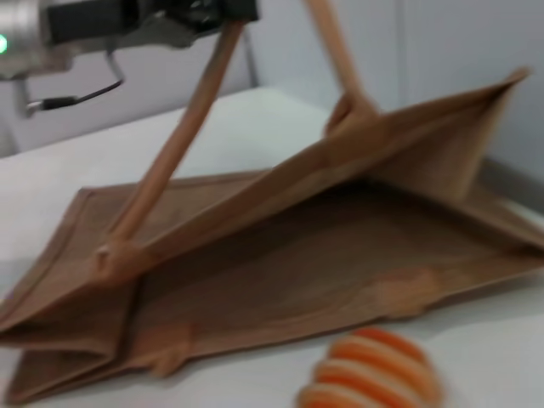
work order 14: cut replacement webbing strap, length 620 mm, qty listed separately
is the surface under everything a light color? yes, it's whitish
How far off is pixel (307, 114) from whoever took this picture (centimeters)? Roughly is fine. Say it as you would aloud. Seventy-four centimetres
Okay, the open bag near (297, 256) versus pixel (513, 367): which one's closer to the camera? Pixel (513, 367)
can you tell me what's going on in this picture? a brown bag lies open on its side on a white surface, with a robot gripper at one of its handles and a striped orange object in front.
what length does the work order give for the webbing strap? 620 mm
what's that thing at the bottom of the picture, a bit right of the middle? it's a blurry rounded object with orange and pale stripes, though i can't tell exactly what it is.
